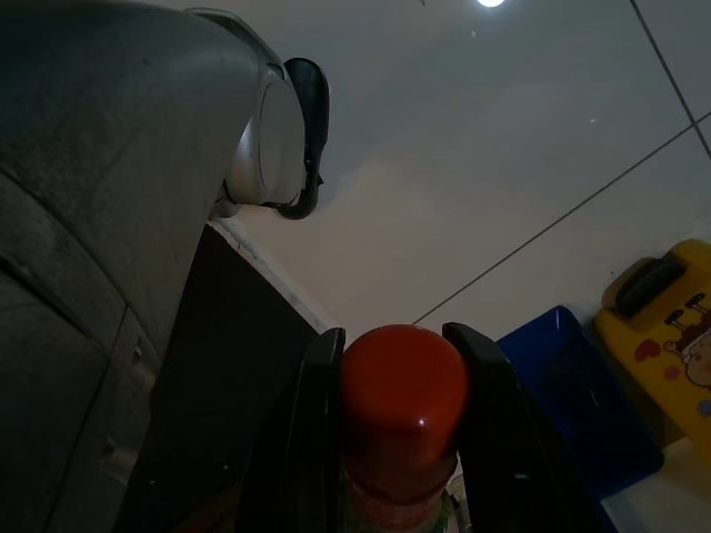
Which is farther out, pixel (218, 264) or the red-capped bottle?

Pixel (218, 264)

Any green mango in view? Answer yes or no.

No

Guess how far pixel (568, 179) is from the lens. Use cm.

Around 61.7 cm

